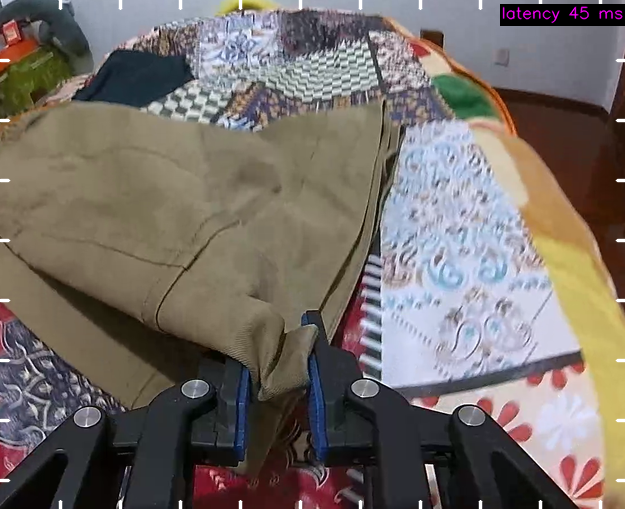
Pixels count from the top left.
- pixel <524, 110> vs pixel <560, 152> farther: pixel <524, 110>
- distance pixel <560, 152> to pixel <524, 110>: 39 cm
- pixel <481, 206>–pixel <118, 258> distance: 22 cm
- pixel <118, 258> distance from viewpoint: 13 cm
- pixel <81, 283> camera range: 12 cm
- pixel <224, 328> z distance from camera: 10 cm
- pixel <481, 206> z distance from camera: 22 cm
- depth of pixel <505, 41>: 134 cm
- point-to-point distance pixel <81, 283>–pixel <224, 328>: 8 cm
